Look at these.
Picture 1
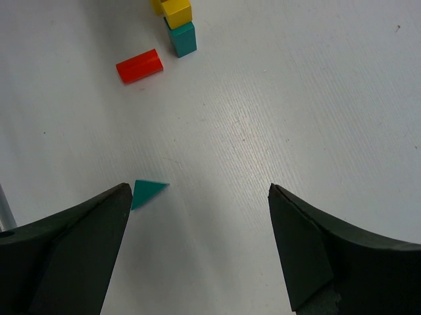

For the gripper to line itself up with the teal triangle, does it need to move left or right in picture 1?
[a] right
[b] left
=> b
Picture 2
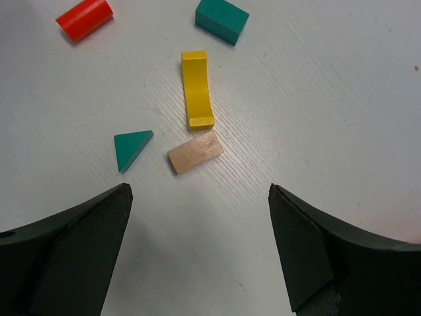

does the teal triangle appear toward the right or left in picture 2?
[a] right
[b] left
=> b
